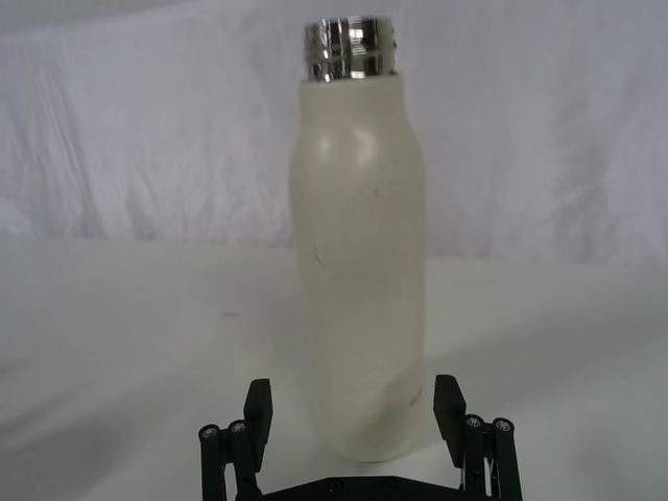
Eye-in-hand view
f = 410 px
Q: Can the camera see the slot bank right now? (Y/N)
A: N.
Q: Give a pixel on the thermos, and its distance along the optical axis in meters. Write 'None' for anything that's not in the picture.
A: x=361, y=272, 0.190 m
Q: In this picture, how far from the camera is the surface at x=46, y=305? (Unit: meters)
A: Roughly 0.458 m.
